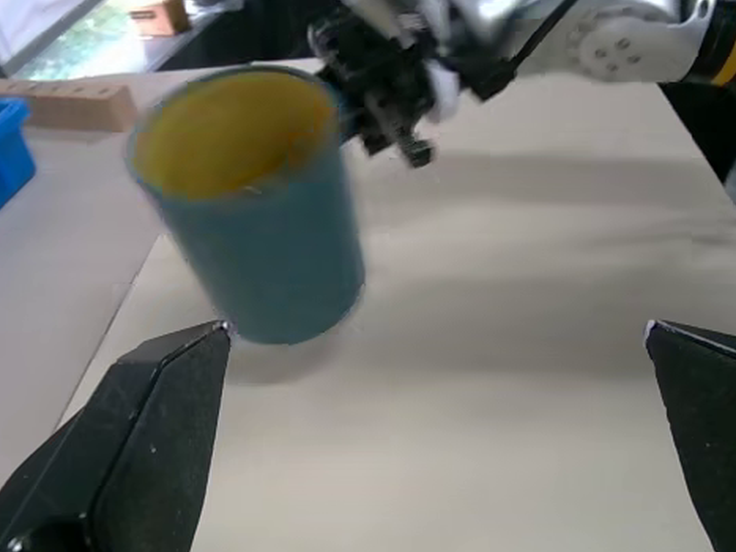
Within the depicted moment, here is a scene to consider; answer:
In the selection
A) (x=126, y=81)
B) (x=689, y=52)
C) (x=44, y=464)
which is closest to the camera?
(x=44, y=464)

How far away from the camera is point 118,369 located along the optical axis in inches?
3.04

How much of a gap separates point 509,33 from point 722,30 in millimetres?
100

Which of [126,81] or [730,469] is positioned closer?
[730,469]

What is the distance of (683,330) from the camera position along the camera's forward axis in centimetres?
9.0

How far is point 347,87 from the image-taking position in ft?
1.007

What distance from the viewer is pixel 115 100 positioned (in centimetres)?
60.4

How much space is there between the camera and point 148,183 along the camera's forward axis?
10.15 inches

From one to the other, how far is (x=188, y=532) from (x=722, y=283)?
339 mm

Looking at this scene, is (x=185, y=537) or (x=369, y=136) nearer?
(x=185, y=537)

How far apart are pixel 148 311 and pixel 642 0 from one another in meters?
0.317

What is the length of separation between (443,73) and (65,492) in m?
0.280

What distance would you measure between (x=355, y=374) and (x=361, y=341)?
23mm

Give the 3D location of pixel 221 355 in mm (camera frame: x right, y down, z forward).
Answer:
(-23, 13, 98)

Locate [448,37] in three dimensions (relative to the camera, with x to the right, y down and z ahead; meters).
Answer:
(0.038, -0.112, 0.294)

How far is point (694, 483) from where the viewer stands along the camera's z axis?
85 millimetres

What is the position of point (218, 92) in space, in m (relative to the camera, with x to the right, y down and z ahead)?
(-0.069, -0.084, 0.291)

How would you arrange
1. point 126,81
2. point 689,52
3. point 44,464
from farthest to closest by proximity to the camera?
point 126,81, point 689,52, point 44,464

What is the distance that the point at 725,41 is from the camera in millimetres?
292

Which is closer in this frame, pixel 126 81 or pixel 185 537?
pixel 185 537

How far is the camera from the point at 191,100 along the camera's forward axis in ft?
0.942

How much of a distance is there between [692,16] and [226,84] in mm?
218

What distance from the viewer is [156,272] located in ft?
1.377
